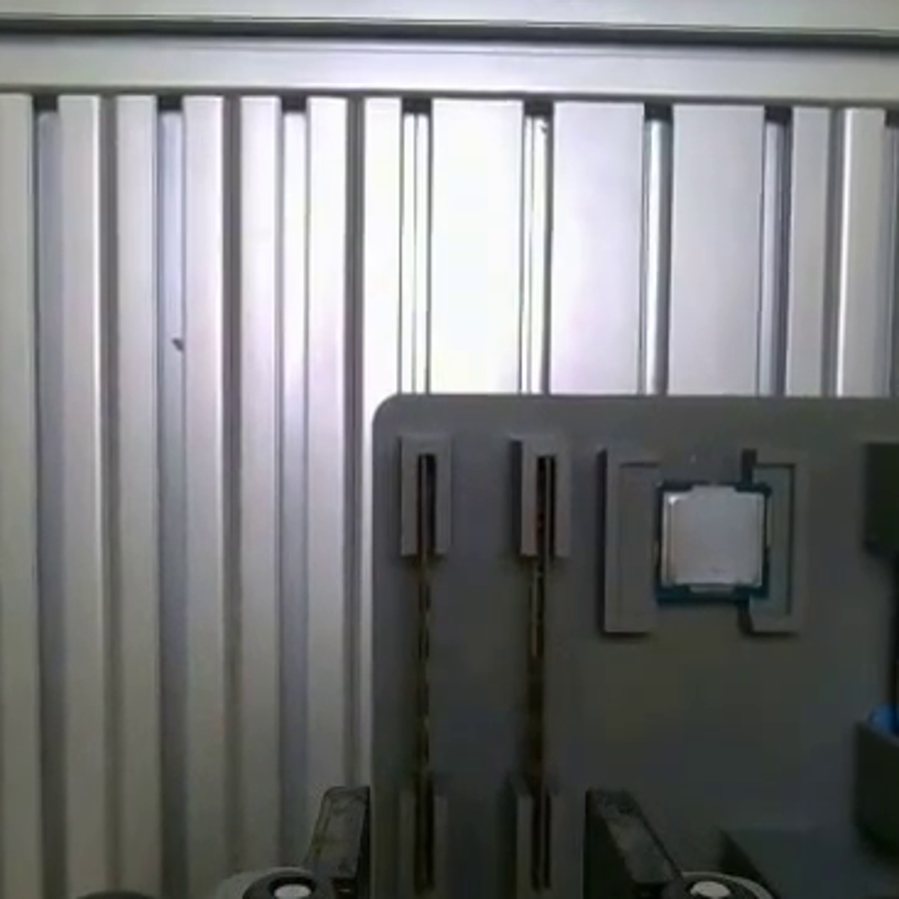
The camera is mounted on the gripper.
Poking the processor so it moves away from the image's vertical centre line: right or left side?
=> left
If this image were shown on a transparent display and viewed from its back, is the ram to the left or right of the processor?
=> right
